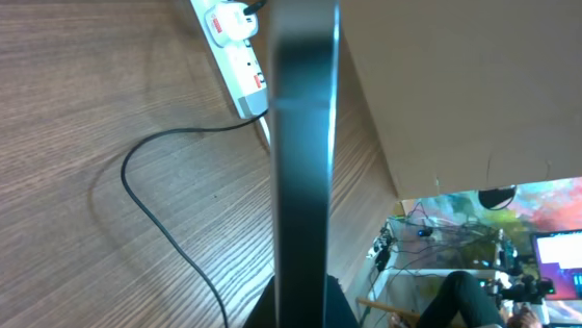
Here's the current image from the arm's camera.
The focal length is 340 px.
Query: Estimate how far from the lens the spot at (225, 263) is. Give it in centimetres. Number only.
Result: 43.1
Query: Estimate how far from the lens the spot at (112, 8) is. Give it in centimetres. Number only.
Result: 37.4
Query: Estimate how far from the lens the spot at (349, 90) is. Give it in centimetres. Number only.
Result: 76.8
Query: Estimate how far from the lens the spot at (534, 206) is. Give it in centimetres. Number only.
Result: 204.8
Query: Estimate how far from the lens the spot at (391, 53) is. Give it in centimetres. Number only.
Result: 74.6
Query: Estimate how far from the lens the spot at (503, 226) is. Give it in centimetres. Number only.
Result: 218.0
